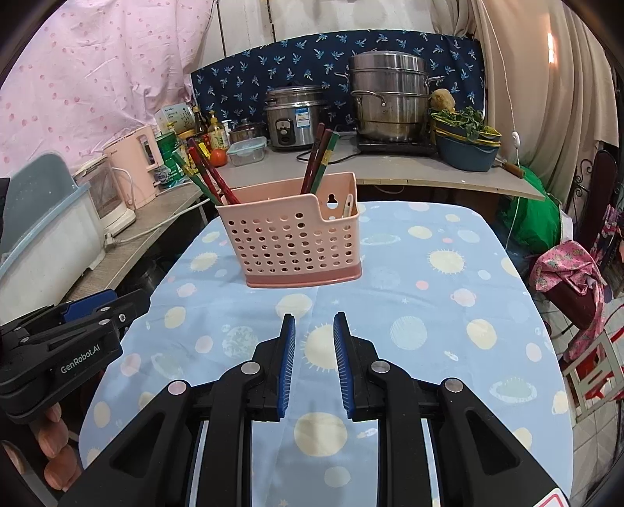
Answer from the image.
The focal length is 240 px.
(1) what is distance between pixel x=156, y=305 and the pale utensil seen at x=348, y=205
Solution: About 37.7 centimeters
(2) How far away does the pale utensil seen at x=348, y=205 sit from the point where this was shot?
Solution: About 34.1 centimeters
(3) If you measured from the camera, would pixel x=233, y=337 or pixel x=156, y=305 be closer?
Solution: Pixel x=233, y=337
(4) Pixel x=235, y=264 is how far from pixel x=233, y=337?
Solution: About 16.5 centimeters
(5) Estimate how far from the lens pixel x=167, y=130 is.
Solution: About 86.5 centimeters
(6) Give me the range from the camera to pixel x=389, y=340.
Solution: About 27.1 centimeters
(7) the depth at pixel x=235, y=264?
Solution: About 43.4 centimeters
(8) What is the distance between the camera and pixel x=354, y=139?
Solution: About 94.8 centimeters
